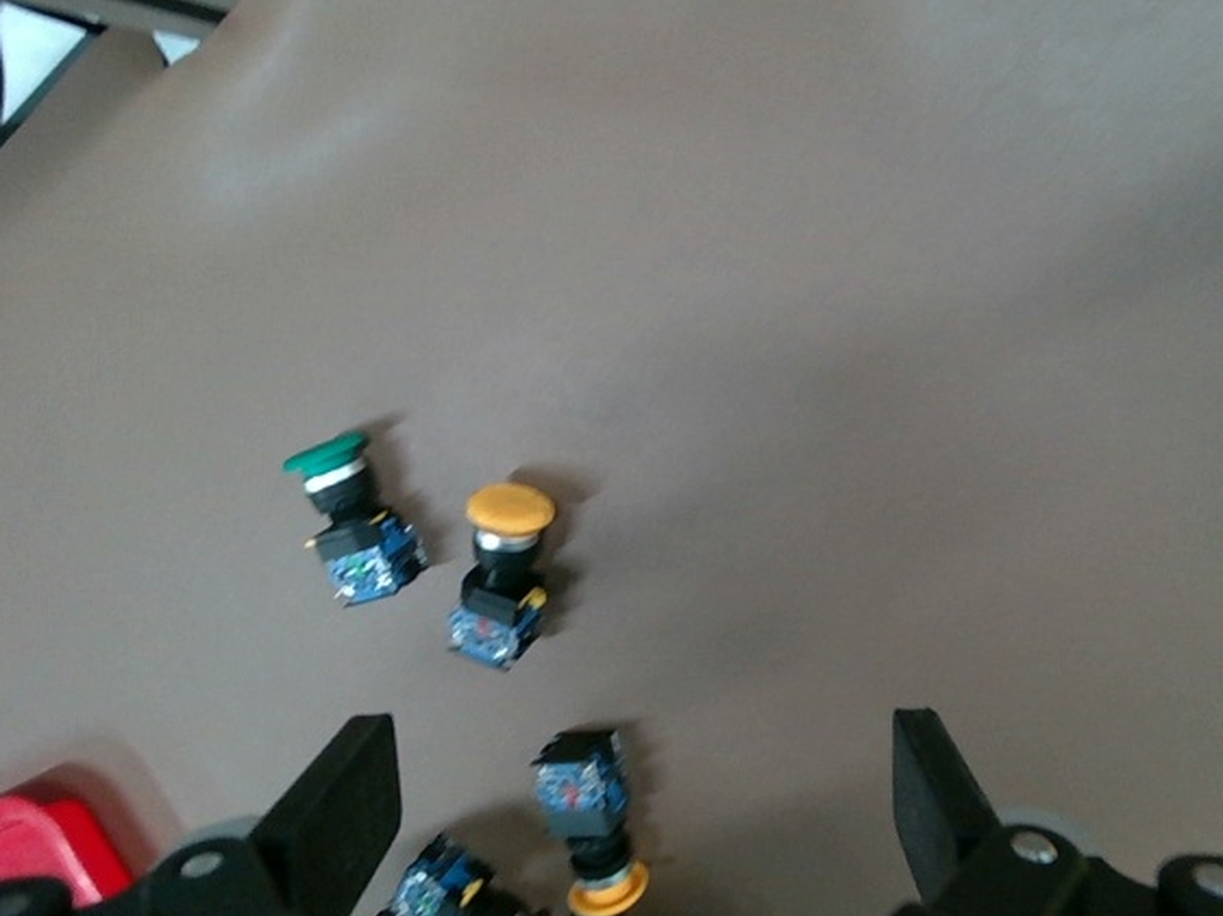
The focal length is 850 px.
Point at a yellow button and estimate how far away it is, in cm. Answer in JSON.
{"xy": [514, 512], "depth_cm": 36.8}
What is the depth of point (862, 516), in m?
0.35
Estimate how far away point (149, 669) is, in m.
0.49
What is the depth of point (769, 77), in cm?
32.2
